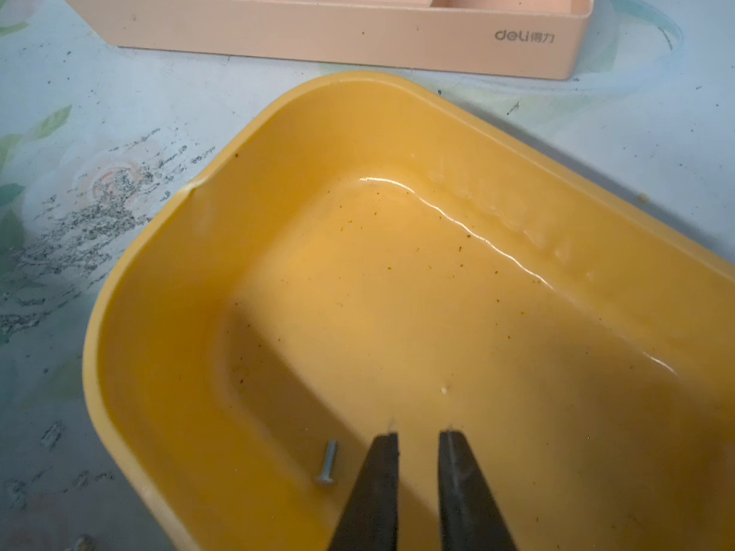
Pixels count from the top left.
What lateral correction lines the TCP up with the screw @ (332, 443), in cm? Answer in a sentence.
The sideways correction needed to align the end effector with the screw @ (332, 443) is 3.4 centimeters to the left.
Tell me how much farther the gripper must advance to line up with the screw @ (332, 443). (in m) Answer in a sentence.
Looking down the gripper's axis, the fingertips are behind the screw @ (332, 443) by 0.056 meters.
